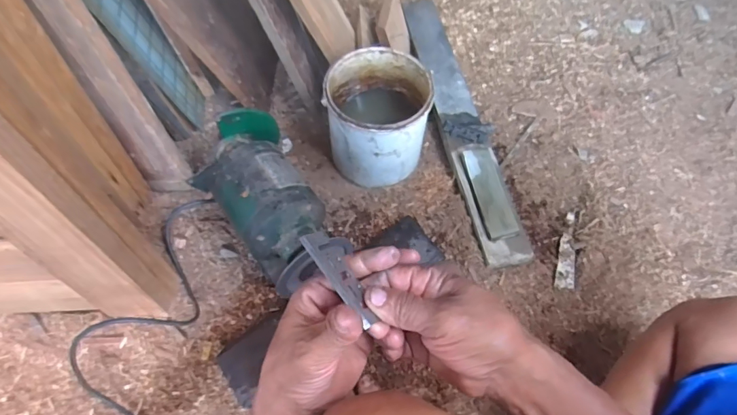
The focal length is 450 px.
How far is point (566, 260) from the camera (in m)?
0.759
